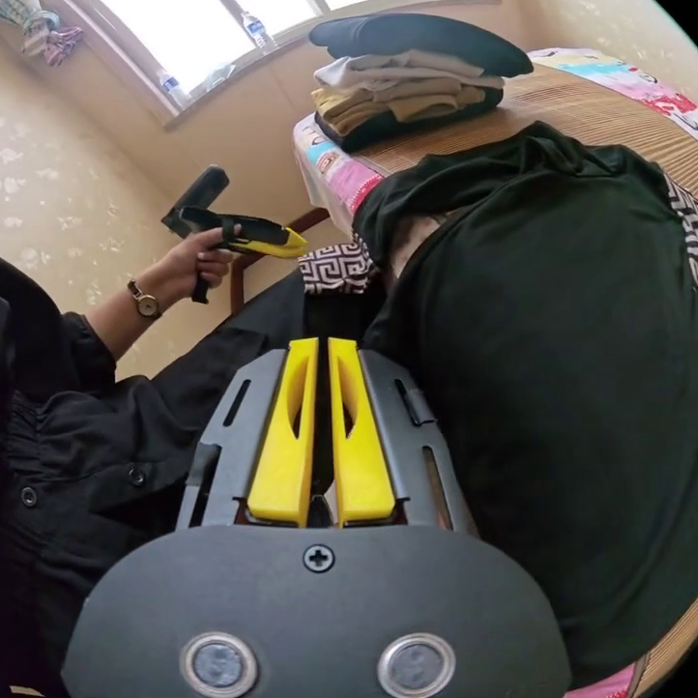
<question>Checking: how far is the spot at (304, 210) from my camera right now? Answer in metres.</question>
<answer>1.934 metres.</answer>
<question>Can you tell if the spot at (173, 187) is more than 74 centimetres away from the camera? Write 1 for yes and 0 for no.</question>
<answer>1</answer>
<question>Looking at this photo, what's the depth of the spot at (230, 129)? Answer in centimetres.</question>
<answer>126.4 centimetres.</answer>
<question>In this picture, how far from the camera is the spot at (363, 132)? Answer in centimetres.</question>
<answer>50.4 centimetres.</answer>
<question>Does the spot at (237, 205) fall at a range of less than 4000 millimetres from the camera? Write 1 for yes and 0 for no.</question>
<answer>1</answer>
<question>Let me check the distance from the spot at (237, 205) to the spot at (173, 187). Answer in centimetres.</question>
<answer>50.1 centimetres.</answer>
